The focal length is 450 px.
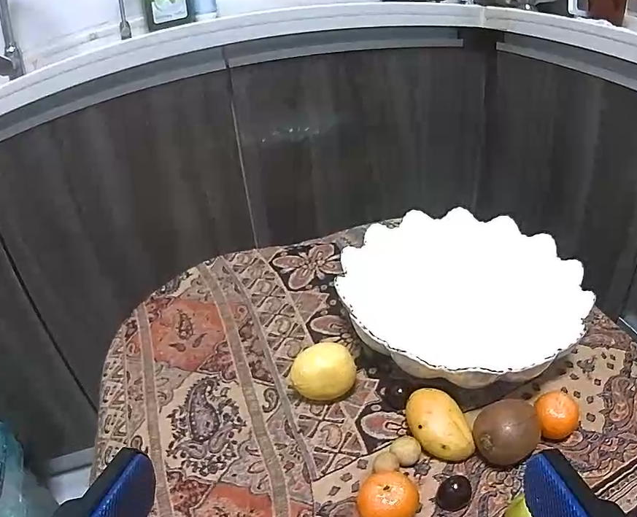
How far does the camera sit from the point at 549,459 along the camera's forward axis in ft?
0.302

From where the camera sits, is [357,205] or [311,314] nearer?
[311,314]

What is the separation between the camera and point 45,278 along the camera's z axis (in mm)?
629

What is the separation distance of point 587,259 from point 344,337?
41.7 centimetres

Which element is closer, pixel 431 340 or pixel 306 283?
pixel 431 340

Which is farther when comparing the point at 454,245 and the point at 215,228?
the point at 215,228

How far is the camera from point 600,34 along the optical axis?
45.2 centimetres

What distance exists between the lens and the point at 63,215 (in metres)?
0.599

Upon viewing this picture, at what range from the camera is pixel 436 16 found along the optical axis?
0.632 m

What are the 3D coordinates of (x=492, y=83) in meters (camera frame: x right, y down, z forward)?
(0.302, -0.322, 0.716)

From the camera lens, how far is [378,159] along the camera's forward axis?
2.481ft

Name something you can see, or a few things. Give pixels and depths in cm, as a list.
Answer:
- lemon (323,372): 40.1 cm
- bowl (462,296): 53.0 cm
- mango (440,424): 35.0 cm
- orange (387,500): 29.2 cm

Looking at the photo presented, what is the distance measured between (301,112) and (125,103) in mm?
263

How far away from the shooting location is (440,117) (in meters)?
0.755

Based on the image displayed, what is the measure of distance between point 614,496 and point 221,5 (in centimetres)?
121.5

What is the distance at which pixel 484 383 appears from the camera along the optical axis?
370 millimetres

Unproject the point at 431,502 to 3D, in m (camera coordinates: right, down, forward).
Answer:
(0.092, 0.196, 0.317)

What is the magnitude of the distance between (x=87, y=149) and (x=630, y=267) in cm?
79.0
